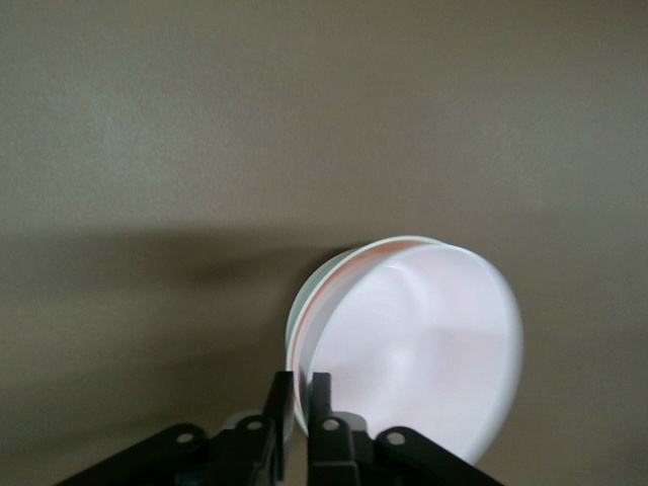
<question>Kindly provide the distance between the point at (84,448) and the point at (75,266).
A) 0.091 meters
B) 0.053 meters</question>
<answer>A) 0.091 meters</answer>
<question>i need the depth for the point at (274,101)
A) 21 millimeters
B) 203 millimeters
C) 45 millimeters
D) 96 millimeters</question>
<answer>B) 203 millimeters</answer>
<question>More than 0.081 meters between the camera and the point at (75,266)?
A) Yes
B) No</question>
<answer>A) Yes</answer>
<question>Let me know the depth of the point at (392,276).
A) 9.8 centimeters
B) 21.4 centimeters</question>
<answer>B) 21.4 centimeters</answer>
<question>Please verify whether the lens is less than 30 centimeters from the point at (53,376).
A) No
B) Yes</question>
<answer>B) Yes</answer>
